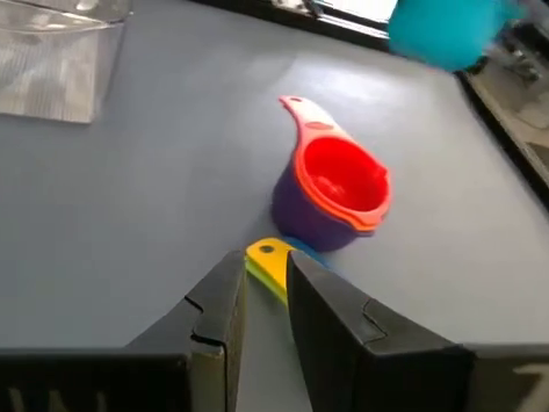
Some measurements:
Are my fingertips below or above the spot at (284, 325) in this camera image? above
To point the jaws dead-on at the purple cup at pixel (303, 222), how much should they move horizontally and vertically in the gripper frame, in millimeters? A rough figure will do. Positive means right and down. [36, 49]
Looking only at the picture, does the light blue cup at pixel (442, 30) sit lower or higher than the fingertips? higher
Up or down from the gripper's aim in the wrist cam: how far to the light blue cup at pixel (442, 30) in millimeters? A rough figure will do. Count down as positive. -77
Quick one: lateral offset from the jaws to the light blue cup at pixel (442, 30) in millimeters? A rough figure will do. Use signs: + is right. 111
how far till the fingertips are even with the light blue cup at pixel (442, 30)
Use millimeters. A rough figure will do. 151
